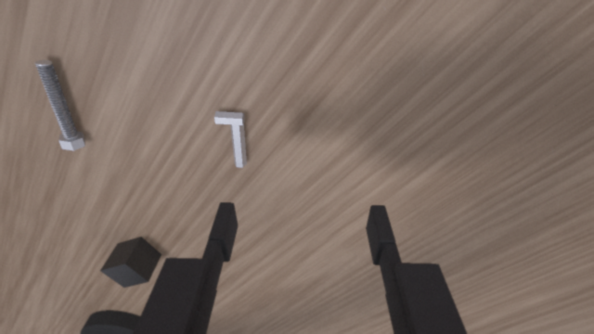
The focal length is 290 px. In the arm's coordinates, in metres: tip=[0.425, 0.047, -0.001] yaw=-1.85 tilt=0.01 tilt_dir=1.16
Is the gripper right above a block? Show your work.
Block: pixel (132, 263)
Going straight down, the gripper lands at: (304, 135)
Gap right in the image ≈ -0.143 m
Gap up in the image ≈ -0.114 m
Image right, in the arm's axes = (cos(yaw), sin(yaw)) = (cos(-1.85), sin(-1.85)) = (-0.276, -0.961)
Image up, in the arm's axes = (-sin(yaw), cos(yaw)) = (0.961, -0.276)
Move = gap right × image right + gap up × image up = -0.143 × (-0.276, -0.961) + (-0.114) × (0.961, -0.276) = (-0.070, 0.169) m
New position = tip + move = (0.425, 0.047) + (-0.070, 0.169) = (0.355, 0.216) m
Distance to move = √((-0.070)² + 0.169²) = 0.183 m
Lined up (within 0.02 m)? 0.183 ≥ 0.02, so no
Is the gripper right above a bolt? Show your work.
Bolt: pixel (59, 107)
Going straight down, the gripper lands at: (304, 135)
Gap right in the image ≈ -0.148 m
Gap up in the image ≈ 0.022 m
Image right, in the arm's axes = (cos(yaw), sin(yaw)) = (cos(-1.85), sin(-1.85)) = (-0.276, -0.961)
Image up, in the arm's axes = (-sin(yaw), cos(yaw)) = (0.961, -0.276)
Move = gap right × image right + gap up × image up = -0.148 × (-0.276, -0.961) + 0.022 × (0.961, -0.276) = (0.062, 0.136) m
New position = tip + move = (0.425, 0.047) + (0.062, 0.136) = (0.487, 0.183) m
Distance to move = √(0.062² + 0.136²) = 0.149 m
Lined up (within 0.02 m)? 0.149 ≥ 0.02, so no
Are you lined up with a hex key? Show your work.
Hex key: pixel (237, 134)
Going straight down, the gripper lands at: (304, 135)
Gap right in the image ≈ -0.043 m
Gap up in the image ≈ 0.005 m
Image right, in the arm's axes = (cos(yaw), sin(yaw)) = (cos(-1.85), sin(-1.85)) = (-0.276, -0.961)
Image up, in the arm's axes = (-sin(yaw), cos(yaw)) = (0.961, -0.276)
Move = gap right × image right + gap up × image up = -0.043 × (-0.276, -0.961) + 0.005 × (0.961, -0.276) = (0.017, 0.040) m
New position = tip + move = (0.425, 0.047) + (0.017, 0.040) = (0.442, 0.087) m
Distance to move = √(0.017² + 0.040²) = 0.043 m
Lined up (within 0.02 m)? 0.043 ≥ 0.02, so no
